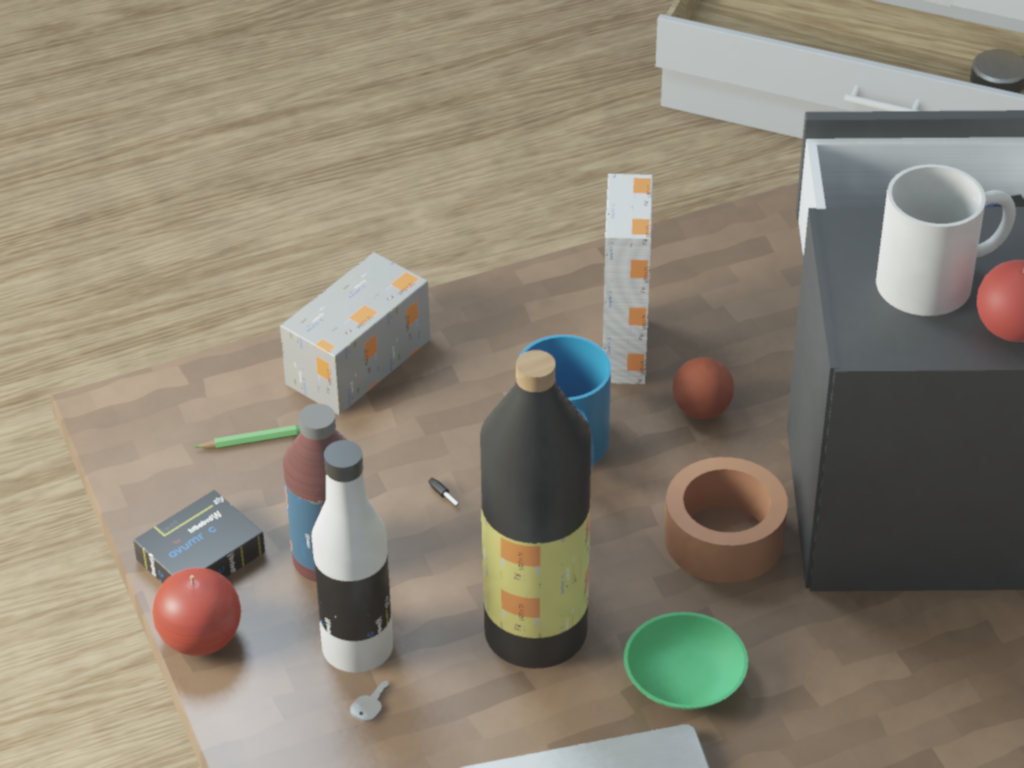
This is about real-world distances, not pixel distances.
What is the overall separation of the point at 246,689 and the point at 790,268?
72.3 cm

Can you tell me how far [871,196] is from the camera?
2293 mm

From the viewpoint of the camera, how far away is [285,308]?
3.658m

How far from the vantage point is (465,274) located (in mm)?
3709

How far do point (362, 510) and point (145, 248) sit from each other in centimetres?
182.4

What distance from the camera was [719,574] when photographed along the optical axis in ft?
7.147

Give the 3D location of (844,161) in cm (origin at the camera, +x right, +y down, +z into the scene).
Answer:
(29.9, -20.0, 226.5)

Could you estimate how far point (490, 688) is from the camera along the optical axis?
82.77 inches

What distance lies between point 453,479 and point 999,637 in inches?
19.79

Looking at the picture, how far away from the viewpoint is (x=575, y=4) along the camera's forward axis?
419.5cm

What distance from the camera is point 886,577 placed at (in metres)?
2.165

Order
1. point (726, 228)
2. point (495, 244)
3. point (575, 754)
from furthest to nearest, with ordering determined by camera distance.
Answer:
point (495, 244), point (726, 228), point (575, 754)

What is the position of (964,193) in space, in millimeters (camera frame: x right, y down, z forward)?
(364, -153, 2032)

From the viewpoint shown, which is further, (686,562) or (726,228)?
(726,228)

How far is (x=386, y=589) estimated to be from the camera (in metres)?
2.073

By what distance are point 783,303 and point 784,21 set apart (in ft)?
5.285

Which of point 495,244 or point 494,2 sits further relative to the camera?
point 494,2
